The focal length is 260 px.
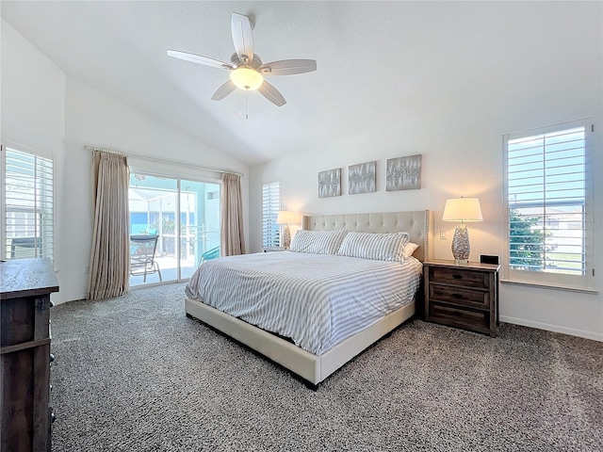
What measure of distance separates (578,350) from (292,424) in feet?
8.69

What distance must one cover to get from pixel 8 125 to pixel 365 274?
4.08 metres

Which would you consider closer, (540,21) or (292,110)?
(540,21)

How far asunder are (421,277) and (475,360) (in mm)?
1198

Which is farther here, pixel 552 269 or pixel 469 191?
pixel 469 191

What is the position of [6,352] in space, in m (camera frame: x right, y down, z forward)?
(-1.04, 0.44, 0.92)

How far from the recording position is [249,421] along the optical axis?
1547mm

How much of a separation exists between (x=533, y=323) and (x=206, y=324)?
3.58m

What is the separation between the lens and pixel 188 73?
3.40 metres

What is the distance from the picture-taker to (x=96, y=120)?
13.3 ft

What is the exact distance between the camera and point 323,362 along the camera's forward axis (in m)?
1.85

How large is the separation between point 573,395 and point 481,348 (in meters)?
0.68

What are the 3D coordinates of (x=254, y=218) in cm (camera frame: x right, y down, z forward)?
(-108, -16, 613)

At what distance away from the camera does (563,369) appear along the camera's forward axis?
2053 mm

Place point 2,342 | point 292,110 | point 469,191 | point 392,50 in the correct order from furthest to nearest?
point 292,110 > point 469,191 > point 392,50 > point 2,342

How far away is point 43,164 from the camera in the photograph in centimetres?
338

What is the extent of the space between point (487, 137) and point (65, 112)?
561cm

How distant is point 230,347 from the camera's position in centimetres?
244

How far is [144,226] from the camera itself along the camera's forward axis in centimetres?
475

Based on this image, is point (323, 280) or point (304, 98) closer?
point (323, 280)

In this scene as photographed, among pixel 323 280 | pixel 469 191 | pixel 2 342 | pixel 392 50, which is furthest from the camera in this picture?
pixel 469 191

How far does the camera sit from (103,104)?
13.5ft

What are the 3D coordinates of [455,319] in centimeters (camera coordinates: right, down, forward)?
(168, 102, 288)
